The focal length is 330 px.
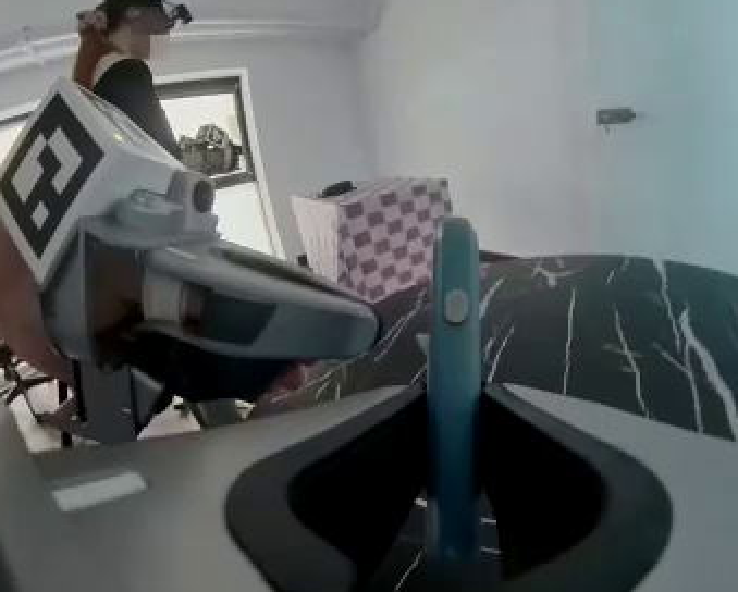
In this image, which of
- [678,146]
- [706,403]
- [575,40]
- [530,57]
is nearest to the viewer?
[706,403]

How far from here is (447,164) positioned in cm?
224.2

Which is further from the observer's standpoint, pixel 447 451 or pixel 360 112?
pixel 360 112

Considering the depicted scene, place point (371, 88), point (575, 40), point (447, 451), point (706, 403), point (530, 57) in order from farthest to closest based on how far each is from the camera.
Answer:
point (371, 88)
point (530, 57)
point (575, 40)
point (706, 403)
point (447, 451)

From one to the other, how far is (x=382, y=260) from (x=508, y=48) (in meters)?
1.438

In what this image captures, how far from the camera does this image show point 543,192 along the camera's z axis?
1662 millimetres

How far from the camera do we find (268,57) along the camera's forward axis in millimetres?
2516

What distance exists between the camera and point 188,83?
2.440 meters

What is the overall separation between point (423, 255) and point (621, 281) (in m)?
1.301

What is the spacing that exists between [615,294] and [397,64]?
2641mm

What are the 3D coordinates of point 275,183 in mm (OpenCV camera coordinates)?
(-895, -995, 2970)

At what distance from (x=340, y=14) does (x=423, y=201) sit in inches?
87.46

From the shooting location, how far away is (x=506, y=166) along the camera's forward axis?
71.25 inches

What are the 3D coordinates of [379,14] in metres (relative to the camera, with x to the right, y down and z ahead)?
(-0.050, -2.372, 2.205)

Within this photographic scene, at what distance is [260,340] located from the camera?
0.141 metres

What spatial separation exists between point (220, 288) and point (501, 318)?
1.442 ft

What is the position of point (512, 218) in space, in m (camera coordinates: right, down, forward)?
(0.920, -0.488, 1.935)

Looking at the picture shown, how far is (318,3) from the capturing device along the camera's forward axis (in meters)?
2.261

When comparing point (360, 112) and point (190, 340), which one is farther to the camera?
point (360, 112)

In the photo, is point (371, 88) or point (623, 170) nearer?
point (623, 170)

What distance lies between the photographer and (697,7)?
0.565 m

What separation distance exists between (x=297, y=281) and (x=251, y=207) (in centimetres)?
330.2

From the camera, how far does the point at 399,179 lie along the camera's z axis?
194.3 centimetres
